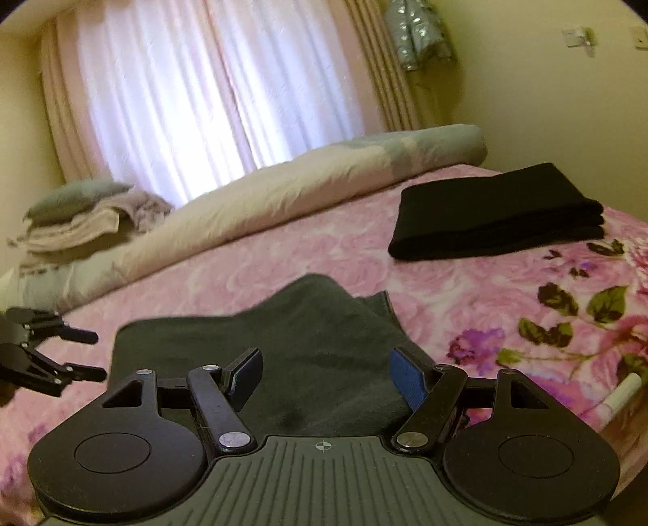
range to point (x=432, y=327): 11.2 inches
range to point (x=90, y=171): 67.3 inches
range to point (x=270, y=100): 69.5 inches
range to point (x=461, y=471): 1.8 inches
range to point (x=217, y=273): 24.4 inches
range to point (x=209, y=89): 64.9 inches
